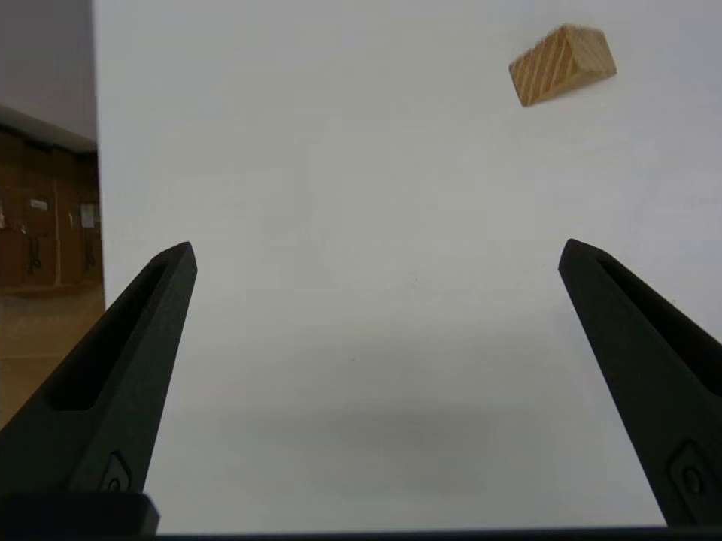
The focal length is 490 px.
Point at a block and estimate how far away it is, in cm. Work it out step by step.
Position in the image: (568, 62)
Edge pixels: (549, 34), (570, 90)
Span in pixels = √((570 - 549)² + (90 - 34)²) = 60 px
Physical span ≈ 2.9 cm
Distance = focal length × physical span / span in pixels = 490 × 2.9 / 60 = 23.7 cm
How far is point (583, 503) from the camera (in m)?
0.241
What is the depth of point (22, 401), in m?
1.259
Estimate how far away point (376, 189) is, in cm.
27.5
